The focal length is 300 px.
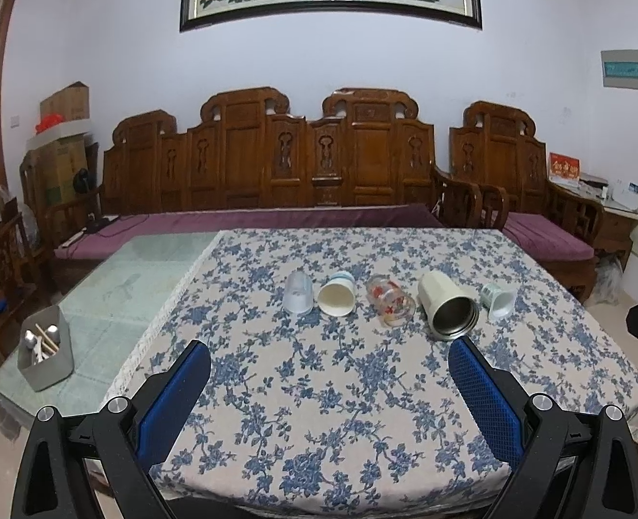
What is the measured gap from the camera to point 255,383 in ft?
1.366

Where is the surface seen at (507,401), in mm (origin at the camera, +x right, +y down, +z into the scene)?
(57, 43, 69)

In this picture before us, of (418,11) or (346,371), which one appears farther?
(418,11)

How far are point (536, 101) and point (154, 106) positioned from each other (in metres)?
2.444

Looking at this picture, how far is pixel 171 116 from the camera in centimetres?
151.1

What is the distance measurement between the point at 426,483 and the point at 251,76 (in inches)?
71.74

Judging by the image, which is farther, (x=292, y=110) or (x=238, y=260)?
(x=292, y=110)

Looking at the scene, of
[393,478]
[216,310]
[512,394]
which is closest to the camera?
[512,394]

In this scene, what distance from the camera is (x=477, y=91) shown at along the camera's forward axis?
1.367 meters

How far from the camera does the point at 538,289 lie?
1.952 feet

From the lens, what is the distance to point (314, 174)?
5.114 ft

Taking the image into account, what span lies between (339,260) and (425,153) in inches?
42.33

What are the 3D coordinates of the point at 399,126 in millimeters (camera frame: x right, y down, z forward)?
(437, -725, 1469)

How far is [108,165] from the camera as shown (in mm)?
1588

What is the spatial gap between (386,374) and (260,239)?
0.604 m

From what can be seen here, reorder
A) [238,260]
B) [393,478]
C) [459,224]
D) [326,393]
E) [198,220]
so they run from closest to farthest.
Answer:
[393,478] → [326,393] → [238,260] → [459,224] → [198,220]

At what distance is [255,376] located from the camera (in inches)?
16.82

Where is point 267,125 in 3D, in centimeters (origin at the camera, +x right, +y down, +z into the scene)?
(-28.8, -73.7, 150.7)

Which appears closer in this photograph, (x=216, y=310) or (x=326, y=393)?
(x=326, y=393)

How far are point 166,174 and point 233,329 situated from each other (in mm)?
1467

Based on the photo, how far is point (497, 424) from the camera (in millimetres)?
69

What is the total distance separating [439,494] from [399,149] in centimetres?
155.7

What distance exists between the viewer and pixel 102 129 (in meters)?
1.550
